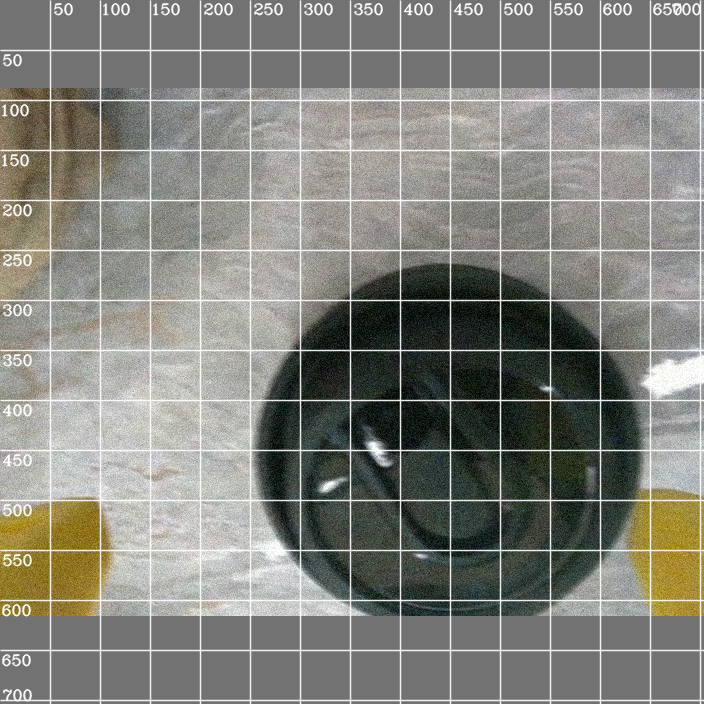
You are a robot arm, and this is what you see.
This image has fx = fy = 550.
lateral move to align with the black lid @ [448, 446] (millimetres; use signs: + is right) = +17
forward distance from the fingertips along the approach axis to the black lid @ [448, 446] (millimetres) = 23
